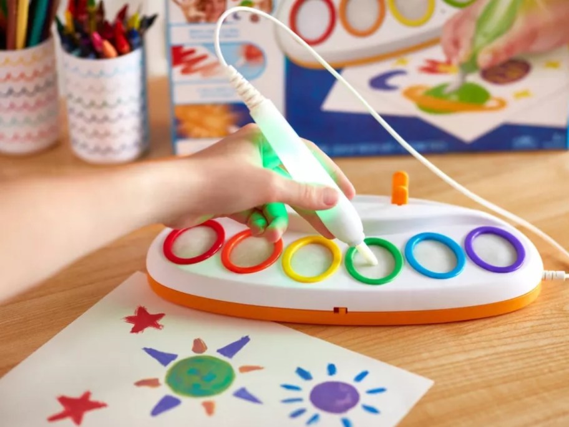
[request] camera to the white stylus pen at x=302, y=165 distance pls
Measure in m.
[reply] 0.836
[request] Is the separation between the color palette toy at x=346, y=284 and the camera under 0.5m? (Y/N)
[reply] N.
